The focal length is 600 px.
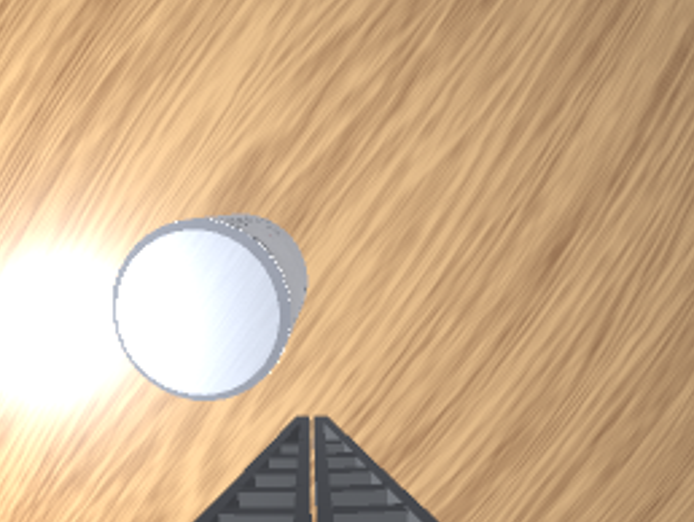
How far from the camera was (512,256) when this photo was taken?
0.34 meters

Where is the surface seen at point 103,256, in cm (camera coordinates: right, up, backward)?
(-14.4, 0.2, -33.5)

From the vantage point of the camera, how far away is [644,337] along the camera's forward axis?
340 millimetres

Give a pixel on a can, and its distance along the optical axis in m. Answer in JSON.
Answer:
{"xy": [208, 305], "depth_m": 0.226}

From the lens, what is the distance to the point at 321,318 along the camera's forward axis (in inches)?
13.32

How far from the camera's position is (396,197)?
33.2 centimetres

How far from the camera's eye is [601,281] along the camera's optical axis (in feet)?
1.10

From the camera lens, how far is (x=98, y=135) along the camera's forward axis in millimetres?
328

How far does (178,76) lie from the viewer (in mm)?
325

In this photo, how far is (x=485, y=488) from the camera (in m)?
0.35
